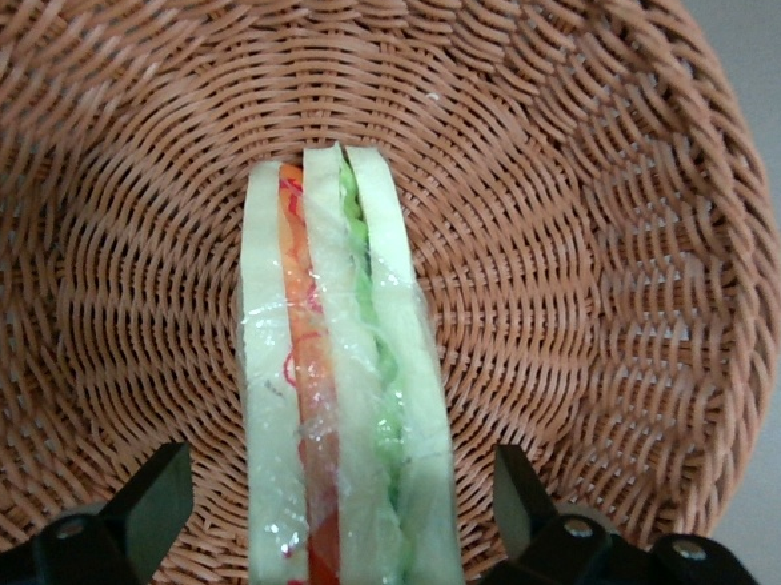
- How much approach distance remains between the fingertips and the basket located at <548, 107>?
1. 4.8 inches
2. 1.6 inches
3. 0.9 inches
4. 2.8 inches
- 2
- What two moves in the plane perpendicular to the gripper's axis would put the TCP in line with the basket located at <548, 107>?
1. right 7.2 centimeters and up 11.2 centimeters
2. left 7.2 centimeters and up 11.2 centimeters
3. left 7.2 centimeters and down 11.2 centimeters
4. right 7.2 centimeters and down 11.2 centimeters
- 1
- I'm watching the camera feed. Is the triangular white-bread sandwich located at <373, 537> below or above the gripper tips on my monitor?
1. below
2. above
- 1
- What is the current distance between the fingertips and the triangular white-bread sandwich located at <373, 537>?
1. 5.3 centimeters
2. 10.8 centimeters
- 1
